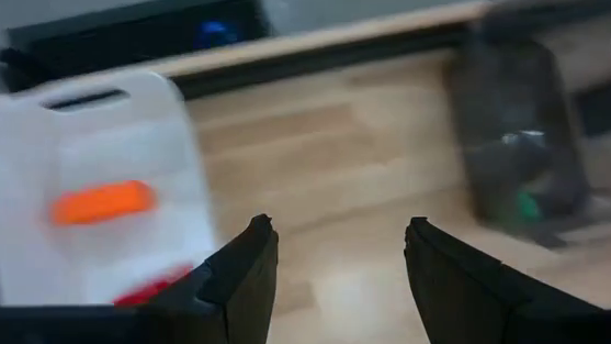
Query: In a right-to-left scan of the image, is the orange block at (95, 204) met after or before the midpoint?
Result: After
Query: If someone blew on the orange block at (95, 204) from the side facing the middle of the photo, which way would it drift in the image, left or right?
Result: Left
